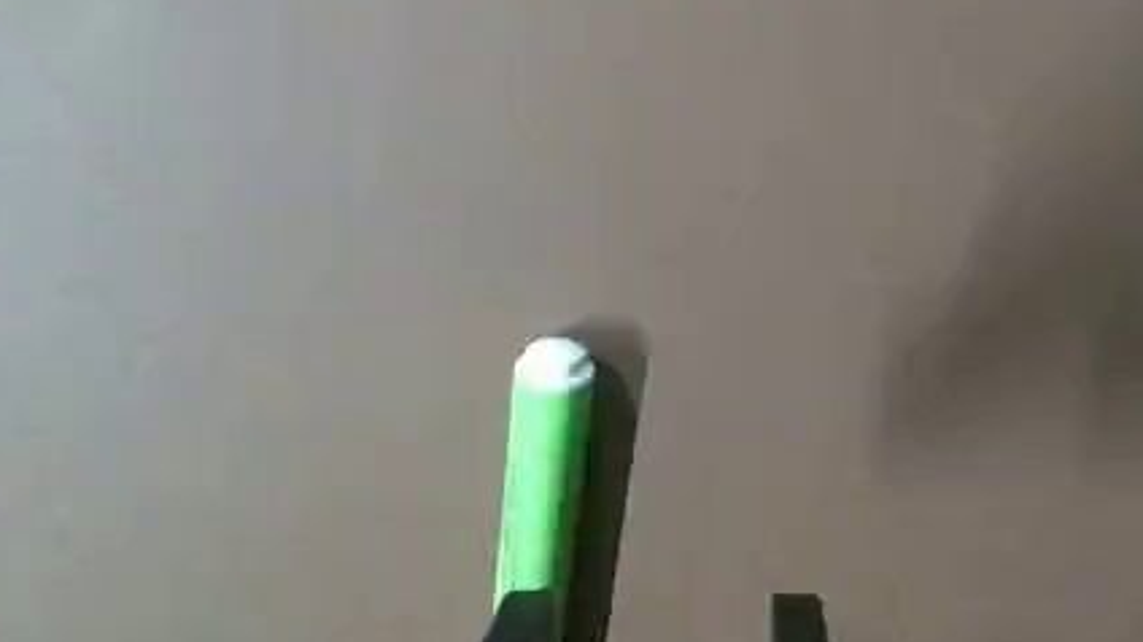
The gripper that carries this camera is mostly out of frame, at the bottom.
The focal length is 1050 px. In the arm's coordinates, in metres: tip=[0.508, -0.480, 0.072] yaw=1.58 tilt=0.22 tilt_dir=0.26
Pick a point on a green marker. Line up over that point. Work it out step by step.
Green marker: at (545, 489)
Spot straight below the gripper: (665, 435)
Gap right in the image ≈ -0.024 m
Gap up in the image ≈ -0.005 m
Image right, in the arm's axes = (cos(yaw), sin(yaw)) = (cos(1.58), sin(1.58)) = (-0.009, 1.000)
Image up, in the arm's axes = (-sin(yaw), cos(yaw)) = (-1.000, -0.009)
Move = gap right × image right + gap up × image up = -0.024 × (-0.009, 1.000) + (-0.005) × (-1.000, -0.009) = (0.005, -0.024) m
New position = tip + move = (0.508, -0.480) + (0.005, -0.024) = (0.513, -0.504) m
Length of the move = √(0.005² + (-0.024)²) = 0.025 m
Already lined up (within 0.02 m)? 0.025 ≥ 0.02, so no
